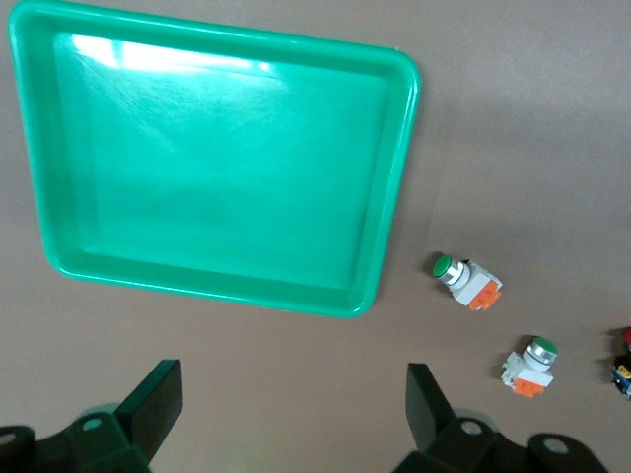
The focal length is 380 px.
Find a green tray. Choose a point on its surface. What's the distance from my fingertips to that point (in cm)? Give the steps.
Where the fingertips would meet: at (294, 385), depth ≈ 16.4 cm
Green tray: at (213, 162), depth ≈ 36.3 cm
Forward = object depth - fingertip depth = 36.3 - 16.4 = 19.9 cm
Right of the fingertips ≈ -9.0 cm
Down from the fingertips ≈ -13.7 cm
Total distance = sqrt(forward^2 + right^2 + down^2) = sqrt(19.9^2 + (-9.0)^2 + (-13.7)^2) = 25.8 cm
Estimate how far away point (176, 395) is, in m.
0.15
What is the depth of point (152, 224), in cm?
39.0
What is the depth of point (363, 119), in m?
0.34
